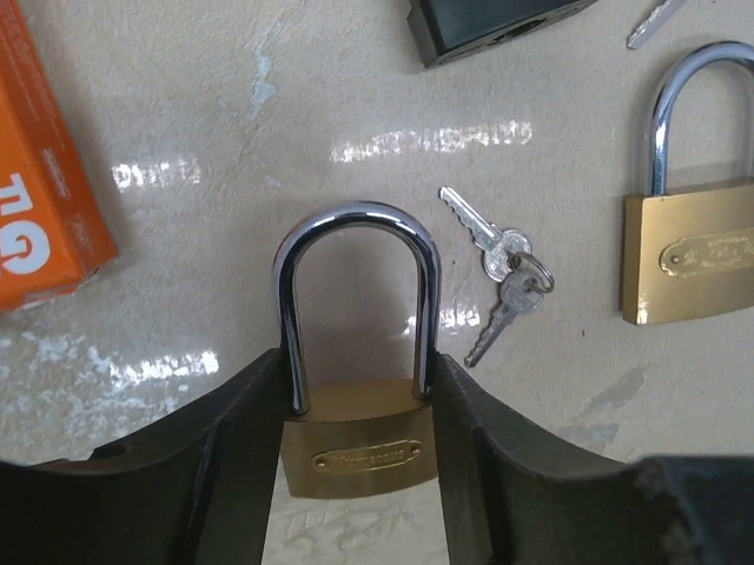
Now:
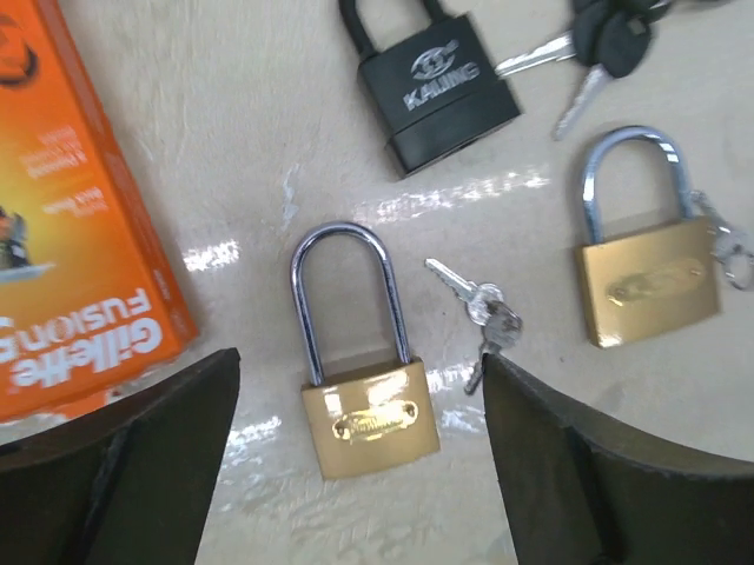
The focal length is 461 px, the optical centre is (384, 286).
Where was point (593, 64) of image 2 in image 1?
out of view
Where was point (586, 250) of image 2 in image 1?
[644, 201]
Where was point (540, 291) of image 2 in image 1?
[574, 247]
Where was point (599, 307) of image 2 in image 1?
[643, 276]
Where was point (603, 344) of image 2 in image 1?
[639, 320]
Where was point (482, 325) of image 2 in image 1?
[499, 282]
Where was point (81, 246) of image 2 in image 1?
out of view
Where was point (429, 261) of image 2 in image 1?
[445, 191]
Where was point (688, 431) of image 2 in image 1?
[702, 425]
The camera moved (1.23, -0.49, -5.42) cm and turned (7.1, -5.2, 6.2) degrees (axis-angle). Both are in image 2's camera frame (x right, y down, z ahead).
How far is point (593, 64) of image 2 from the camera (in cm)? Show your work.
Match in image 1: out of view, so can't triangulate
Depth ≈ 20.9 cm
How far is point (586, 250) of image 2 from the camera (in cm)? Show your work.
Match in image 1: (644, 201)
Lens distortion: small
Without the rotation = (644, 201) rotated by (-7.1, 5.2, -6.2) degrees = (688, 225)
Parallax in x = 688 − 586 = 102 px
Pixels from centre = 688 − 384 = 304 px
Depth = (focal length × move right − pixels from centre × move ahead) / parallax = (461 × 1.23 − 304 × (-5.42)) / 102 = (567.03 − (-1647.68)) / 102 = 2214.71 / 102 = 21.7 cm
